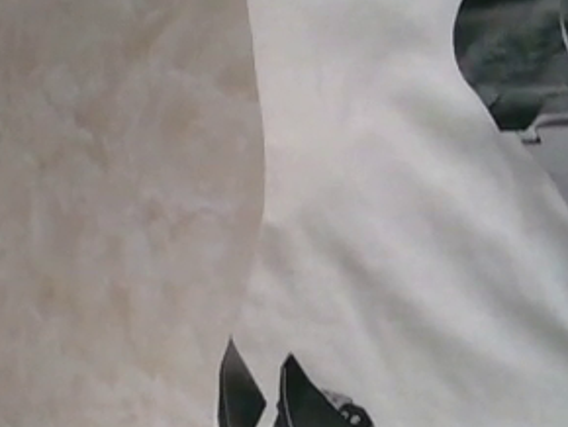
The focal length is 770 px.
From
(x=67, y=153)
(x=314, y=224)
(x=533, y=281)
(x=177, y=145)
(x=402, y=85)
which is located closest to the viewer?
(x=533, y=281)

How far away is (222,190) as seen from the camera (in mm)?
364

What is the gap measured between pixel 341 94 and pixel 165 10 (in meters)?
0.156

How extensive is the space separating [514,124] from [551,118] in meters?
0.011

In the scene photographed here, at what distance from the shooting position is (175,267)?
38.6 cm

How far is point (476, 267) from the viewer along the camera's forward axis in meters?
0.240

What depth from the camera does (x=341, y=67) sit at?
283 mm

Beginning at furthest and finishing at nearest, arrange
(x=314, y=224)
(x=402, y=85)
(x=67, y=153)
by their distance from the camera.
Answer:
(x=67, y=153) > (x=314, y=224) > (x=402, y=85)

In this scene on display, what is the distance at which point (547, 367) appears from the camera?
217 mm

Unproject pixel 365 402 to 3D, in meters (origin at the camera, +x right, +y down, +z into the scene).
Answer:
(0.025, 0.061, 0.255)

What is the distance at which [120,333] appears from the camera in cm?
41.5

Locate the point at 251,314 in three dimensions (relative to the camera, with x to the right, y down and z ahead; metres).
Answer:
(-0.013, 0.039, 0.305)

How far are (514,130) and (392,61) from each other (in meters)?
0.047

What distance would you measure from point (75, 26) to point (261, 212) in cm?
20.1

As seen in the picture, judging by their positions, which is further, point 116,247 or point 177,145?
point 116,247

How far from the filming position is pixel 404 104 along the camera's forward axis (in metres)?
0.263

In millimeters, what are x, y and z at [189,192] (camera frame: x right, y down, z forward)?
(-48, -10, 381)

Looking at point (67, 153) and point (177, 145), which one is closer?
point (177, 145)

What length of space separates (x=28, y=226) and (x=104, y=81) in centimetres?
12.0

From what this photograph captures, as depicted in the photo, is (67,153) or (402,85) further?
(67,153)

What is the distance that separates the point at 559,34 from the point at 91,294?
297 millimetres

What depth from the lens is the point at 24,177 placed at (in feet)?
1.635

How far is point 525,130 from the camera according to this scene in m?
0.238
